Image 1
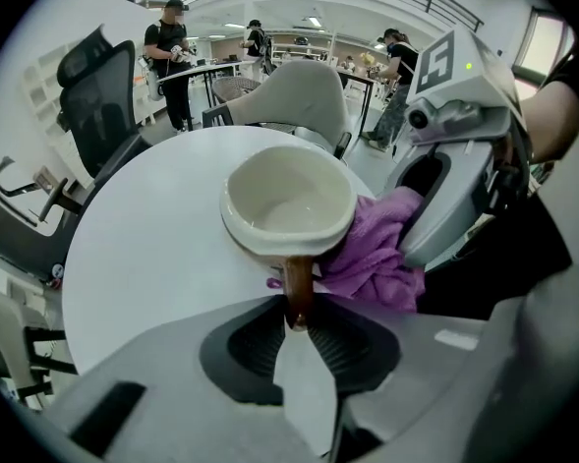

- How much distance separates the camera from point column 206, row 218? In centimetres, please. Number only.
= 14.3
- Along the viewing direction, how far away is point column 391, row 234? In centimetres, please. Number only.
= 8.9
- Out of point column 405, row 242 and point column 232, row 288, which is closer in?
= point column 405, row 242
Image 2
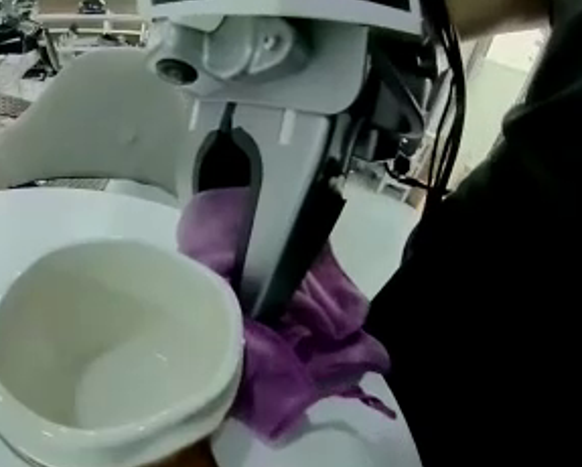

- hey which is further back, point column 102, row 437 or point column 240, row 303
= point column 240, row 303
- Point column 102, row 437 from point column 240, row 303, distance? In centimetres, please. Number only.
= 8.1
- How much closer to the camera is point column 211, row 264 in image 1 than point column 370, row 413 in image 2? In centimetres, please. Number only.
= 5.8
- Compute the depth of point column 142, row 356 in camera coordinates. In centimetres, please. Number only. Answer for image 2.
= 11.4
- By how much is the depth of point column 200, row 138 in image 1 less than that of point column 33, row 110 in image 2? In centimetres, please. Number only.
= 35.1
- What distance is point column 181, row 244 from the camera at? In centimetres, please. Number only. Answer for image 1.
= 12.7
